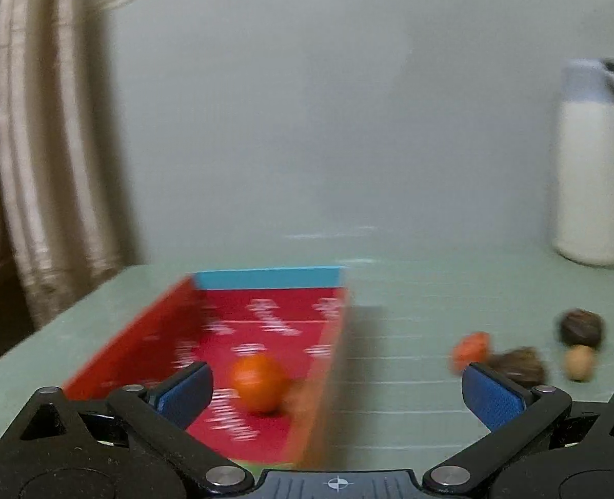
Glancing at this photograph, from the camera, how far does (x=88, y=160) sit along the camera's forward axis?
633 millimetres

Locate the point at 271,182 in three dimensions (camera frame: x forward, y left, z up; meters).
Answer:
(0.623, 0.059, 0.109)

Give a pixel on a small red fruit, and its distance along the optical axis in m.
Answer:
(470, 350), 0.263 m

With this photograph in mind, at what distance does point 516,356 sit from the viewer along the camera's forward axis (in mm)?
235

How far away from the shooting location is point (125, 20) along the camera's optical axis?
604mm

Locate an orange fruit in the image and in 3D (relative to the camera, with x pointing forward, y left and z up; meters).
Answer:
(259, 383), at (0.244, 0.032, -0.089)

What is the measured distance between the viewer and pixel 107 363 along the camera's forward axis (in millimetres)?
255

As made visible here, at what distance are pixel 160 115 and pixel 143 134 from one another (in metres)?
0.052

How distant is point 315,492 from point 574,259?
50.7 centimetres

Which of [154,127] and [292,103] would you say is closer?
[292,103]

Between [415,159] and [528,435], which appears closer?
[528,435]

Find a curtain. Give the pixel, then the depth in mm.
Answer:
(52, 124), 596 mm

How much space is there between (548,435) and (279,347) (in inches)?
11.43

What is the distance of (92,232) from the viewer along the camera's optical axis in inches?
25.98

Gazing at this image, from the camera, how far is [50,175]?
0.600 metres

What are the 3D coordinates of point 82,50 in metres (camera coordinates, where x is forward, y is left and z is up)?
(0.585, 0.445, 0.394)

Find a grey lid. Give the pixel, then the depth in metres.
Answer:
(587,82), 0.346 metres

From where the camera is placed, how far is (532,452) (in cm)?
6.5

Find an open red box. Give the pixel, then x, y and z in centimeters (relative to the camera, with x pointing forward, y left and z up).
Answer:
(298,308), at (38.4, 0.9, -6.0)

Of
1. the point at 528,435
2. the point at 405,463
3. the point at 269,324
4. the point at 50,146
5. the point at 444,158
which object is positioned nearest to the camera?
the point at 528,435

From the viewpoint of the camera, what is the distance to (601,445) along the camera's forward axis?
5.4cm

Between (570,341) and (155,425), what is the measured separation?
12.33 inches
